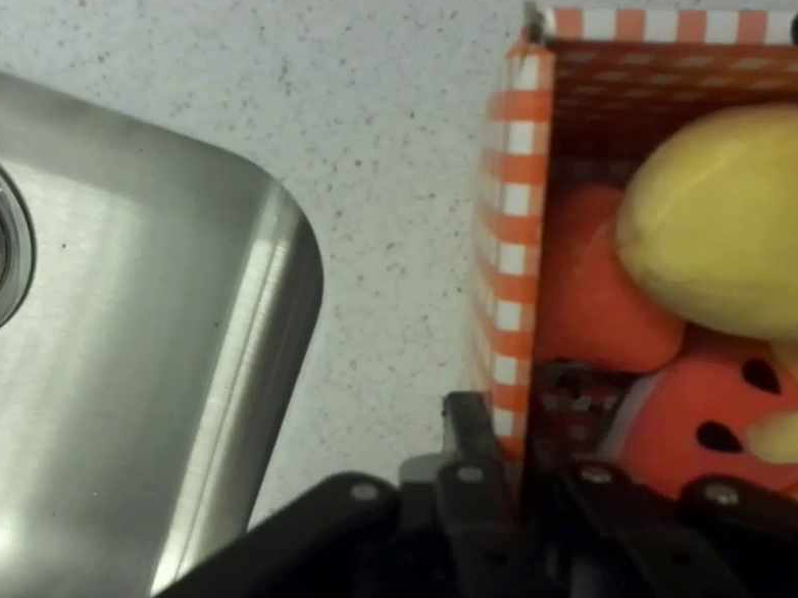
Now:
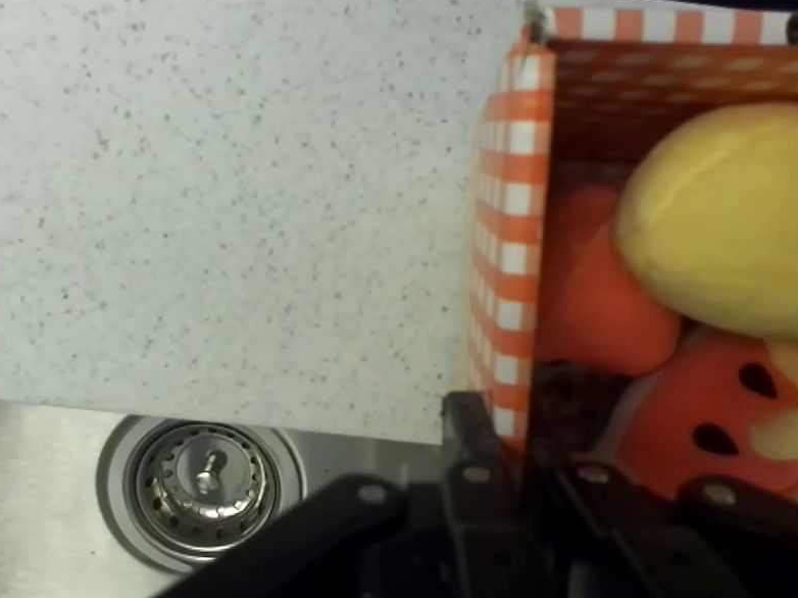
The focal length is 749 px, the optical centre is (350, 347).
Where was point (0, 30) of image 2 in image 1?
out of view
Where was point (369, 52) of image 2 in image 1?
out of view
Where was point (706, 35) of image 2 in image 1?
moved
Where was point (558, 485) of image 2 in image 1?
on the gripper
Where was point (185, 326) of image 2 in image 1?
out of view
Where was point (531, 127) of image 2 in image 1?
moved
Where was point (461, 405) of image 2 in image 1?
on the gripper
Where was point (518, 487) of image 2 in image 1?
on the gripper
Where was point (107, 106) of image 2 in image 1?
out of view
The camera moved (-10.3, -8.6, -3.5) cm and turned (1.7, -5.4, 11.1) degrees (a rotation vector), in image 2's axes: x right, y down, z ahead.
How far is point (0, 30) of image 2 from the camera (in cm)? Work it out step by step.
Match in image 1: out of view, so can't triangulate
Depth by eye ≈ 22.5 cm
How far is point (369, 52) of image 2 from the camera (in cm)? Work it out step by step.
Match in image 1: out of view, so can't triangulate
Depth by eye ≈ 22.7 cm
